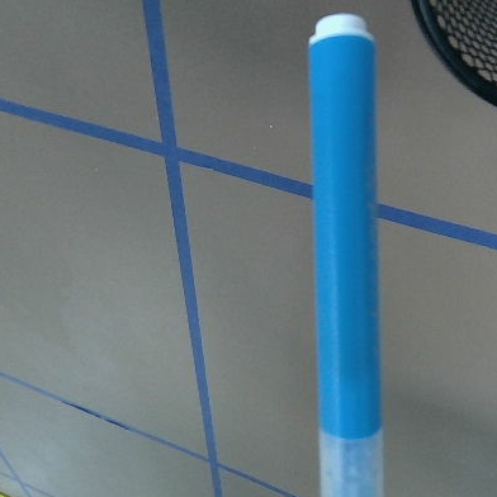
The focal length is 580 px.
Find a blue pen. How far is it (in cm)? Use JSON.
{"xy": [341, 46], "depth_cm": 11.9}
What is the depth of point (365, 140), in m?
0.12
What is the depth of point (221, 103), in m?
0.32
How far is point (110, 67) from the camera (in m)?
0.33
